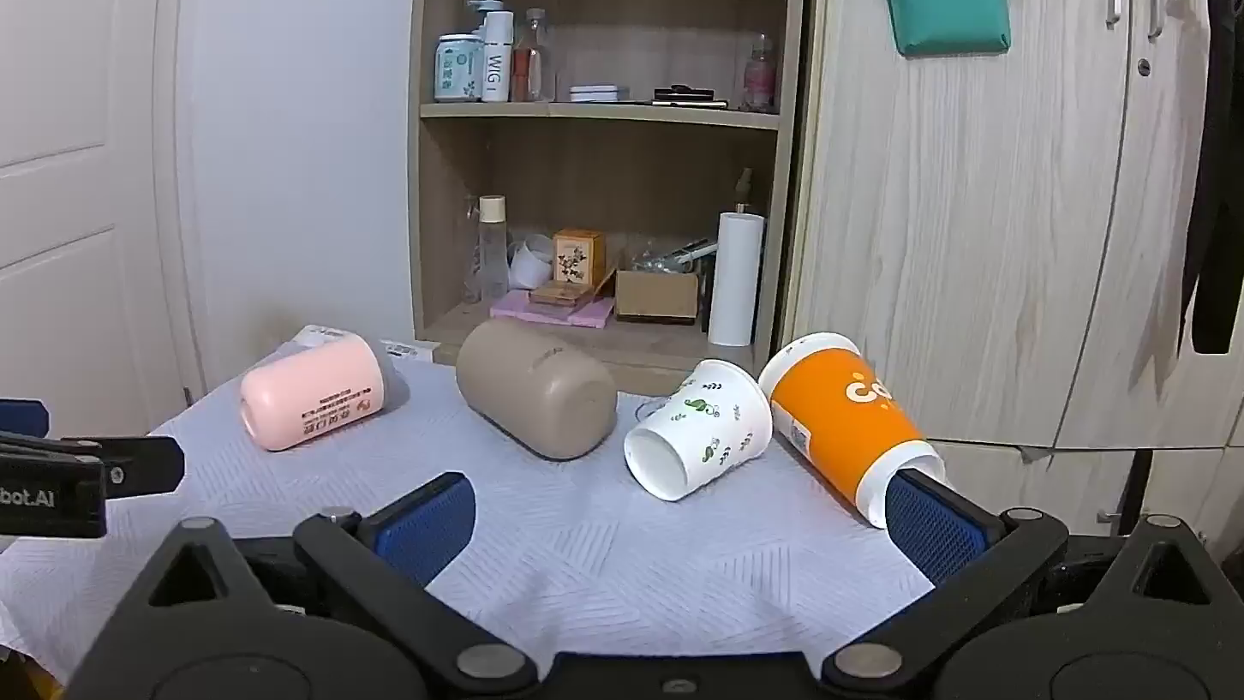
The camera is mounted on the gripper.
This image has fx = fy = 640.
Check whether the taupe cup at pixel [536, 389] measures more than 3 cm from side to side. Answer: Yep.
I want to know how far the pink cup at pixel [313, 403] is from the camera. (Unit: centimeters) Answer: 38.8
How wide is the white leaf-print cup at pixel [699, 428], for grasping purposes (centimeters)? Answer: 6.0
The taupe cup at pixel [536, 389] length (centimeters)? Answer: 12.5
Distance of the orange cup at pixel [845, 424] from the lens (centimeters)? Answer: 39.6
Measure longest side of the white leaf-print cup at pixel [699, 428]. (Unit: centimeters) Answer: 10.0
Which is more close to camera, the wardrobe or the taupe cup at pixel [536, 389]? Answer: taupe cup
